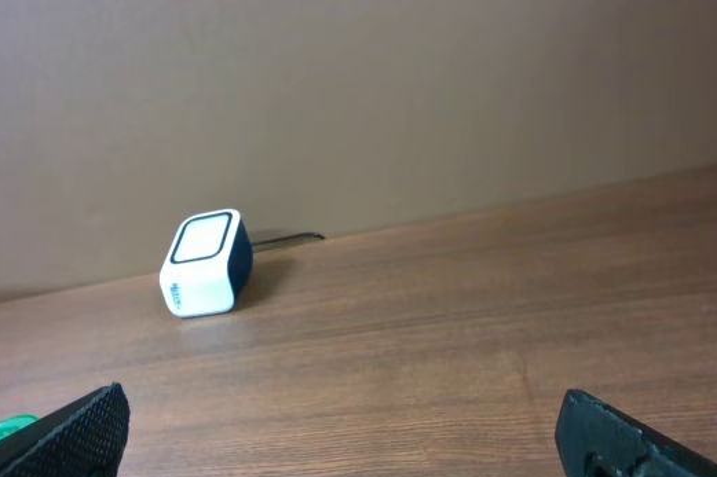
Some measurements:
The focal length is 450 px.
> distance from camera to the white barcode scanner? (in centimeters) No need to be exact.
Around 51 centimeters.
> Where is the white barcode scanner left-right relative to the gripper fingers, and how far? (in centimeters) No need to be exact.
That's 16 centimeters left.
